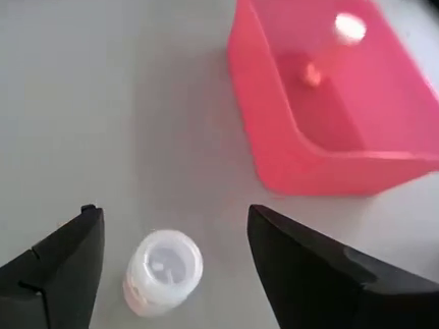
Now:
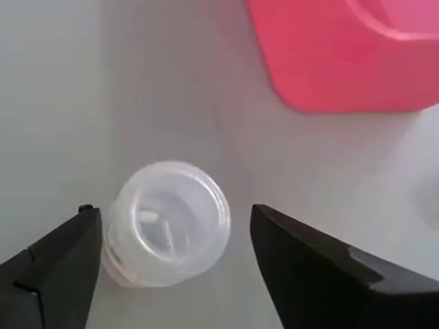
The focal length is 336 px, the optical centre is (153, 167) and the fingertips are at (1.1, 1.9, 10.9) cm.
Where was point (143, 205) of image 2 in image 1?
[153, 256]
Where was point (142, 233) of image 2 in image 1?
[152, 273]
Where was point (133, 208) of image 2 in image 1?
[146, 255]
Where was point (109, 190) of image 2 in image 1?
[131, 245]
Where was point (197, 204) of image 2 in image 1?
[186, 258]
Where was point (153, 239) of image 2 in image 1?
[160, 279]
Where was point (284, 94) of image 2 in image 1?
[267, 182]
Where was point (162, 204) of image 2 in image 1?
[166, 258]
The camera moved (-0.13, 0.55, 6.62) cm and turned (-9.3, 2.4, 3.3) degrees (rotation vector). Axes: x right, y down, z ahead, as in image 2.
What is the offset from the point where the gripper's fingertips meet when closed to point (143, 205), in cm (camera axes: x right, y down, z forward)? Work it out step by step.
Match in image 1: (153, 256)
Lens distortion: small
Corrected for the turn = (153, 256) rotated by (9.3, -2.4, -3.3) degrees = (143, 200)
Disparity in y = 200 − 205 = -5 px, too small to triangulate
Depth by eye ≈ 10.7 cm
Right of the camera = (x − centre x) × depth / focal length = (143 − 153) × 10.7 / 336 = -0.3 cm
Down from the camera = (y − centre y) × depth / focal length = (205 − 167) × 10.7 / 336 = 1.2 cm
Offset = (right, down, depth) − fingertips = (-0.3, 1.2, 10.7) − (1.1, 1.9, 10.9) = (-1.4, -0.7, -0.2) cm
Would the fingertips close on that exact spot? yes
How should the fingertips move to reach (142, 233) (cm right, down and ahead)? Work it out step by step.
Match in image 1: (152, 273)
Lens distortion: small, but the point shifts too little to triangulate reliably
Depth by eye ≈ 10.5 cm
Right of the camera = (x − centre x) × depth / focal length = (142 − 153) × 10.5 / 336 = -0.3 cm
Down from the camera = (y − centre y) × depth / focal length = (233 − 167) × 10.5 / 336 = 2.1 cm
Offset = (right, down, depth) − fingertips = (-0.3, 2.1, 10.5) − (1.1, 1.9, 10.9) = (-1.4, 0.2, -0.4) cm
Would the fingertips close on that exact spot? yes
